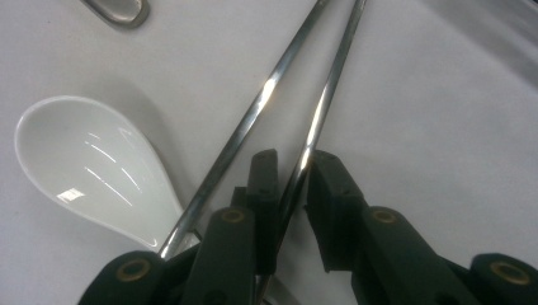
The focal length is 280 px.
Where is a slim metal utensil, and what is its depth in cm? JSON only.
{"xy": [189, 217], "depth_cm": 10.7}
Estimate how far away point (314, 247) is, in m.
0.112
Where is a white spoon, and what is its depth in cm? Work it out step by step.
Location: (88, 159)
Opposite edges: (77, 212), (125, 117)
Apparent span = sqrt((125 - 77)**2 + (212 - 117)**2) = 106 px
Physical span ~ 4.3 cm
Distance = focal length * physical span / apparent span = 280 * 4.3 / 106 = 11.4 cm
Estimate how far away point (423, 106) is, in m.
0.108
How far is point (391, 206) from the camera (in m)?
0.109
